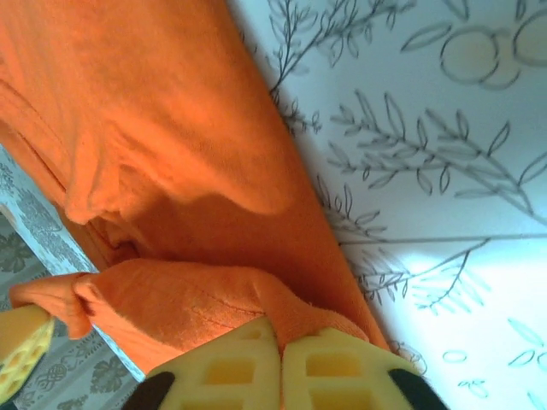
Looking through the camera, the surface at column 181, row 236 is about 5.2 in away.
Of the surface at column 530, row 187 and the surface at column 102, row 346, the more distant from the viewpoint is the surface at column 102, row 346.
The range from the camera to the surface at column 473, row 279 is 3.2 in.
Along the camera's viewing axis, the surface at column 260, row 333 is 3.2 in out.
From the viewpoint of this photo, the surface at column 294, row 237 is 3.8 in away.
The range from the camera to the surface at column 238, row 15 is 3.2 in.
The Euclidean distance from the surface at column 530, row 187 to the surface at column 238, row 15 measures 2.9 in.
